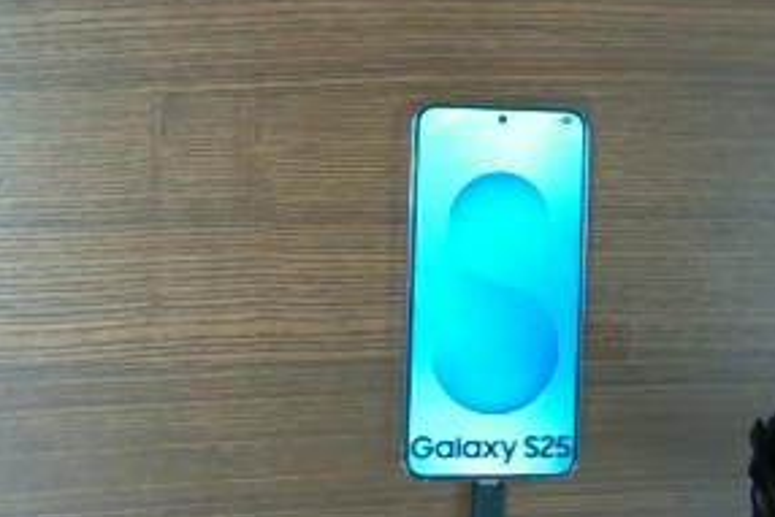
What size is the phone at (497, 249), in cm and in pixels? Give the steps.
Physical size ≈ 14.5 cm
Opposite edges: (489, 477), (502, 109)
Size in the image = √((502 - 489)² + (477 - 109)²) = 368 px
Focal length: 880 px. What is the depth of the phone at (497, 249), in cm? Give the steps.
Distance = focal length · physical size / size in the image = 880 · 14.5 / 368 = 34.7 cm
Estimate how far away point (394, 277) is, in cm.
34.8
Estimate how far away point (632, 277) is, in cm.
36.1
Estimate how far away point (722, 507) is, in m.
0.36
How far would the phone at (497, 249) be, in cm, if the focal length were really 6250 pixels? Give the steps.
Distance = focal length · physical size / size in the image = 6250 · 14.5 / 368 = 246.3 cm
